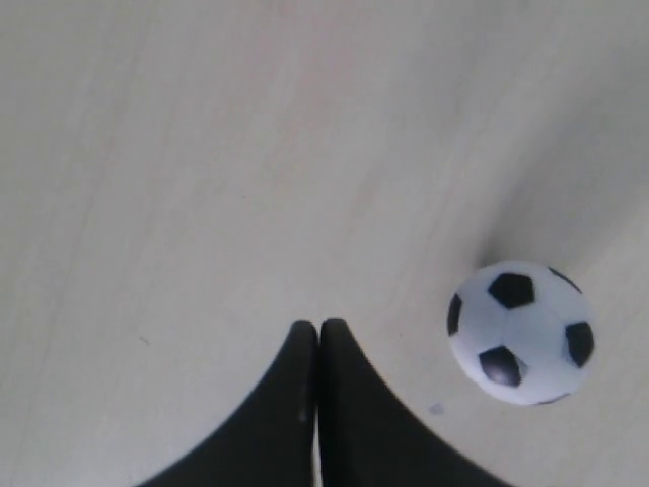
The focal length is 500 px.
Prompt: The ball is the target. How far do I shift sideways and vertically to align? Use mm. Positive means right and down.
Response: [+47, -10]

